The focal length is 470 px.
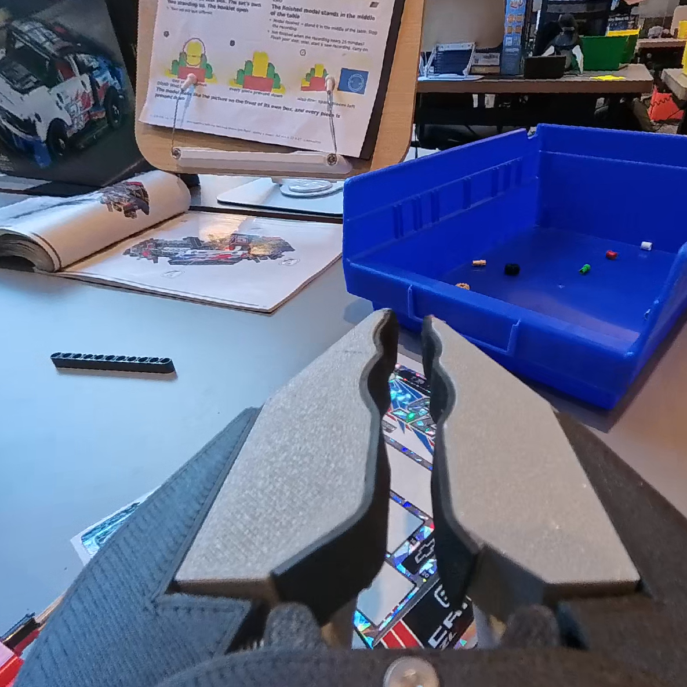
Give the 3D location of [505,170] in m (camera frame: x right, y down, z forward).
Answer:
(0.160, -0.164, 0.438)

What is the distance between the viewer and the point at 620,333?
0.31 meters

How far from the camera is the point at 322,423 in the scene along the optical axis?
92mm

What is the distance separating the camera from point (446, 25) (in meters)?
1.59

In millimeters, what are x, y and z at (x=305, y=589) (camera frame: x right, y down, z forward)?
(-4, 35, 65)

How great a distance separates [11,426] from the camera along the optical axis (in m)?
0.30

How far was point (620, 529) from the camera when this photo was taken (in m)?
0.07

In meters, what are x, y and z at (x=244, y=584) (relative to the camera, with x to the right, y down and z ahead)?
(-0.013, 0.033, 0.065)

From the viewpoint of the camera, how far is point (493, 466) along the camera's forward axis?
78 mm

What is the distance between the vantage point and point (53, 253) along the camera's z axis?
0.48m

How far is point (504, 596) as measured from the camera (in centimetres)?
6.3

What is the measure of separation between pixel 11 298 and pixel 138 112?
286mm

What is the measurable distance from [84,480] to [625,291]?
1.287ft

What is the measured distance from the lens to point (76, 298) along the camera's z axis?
44.8cm

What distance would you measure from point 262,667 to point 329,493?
2.9 centimetres
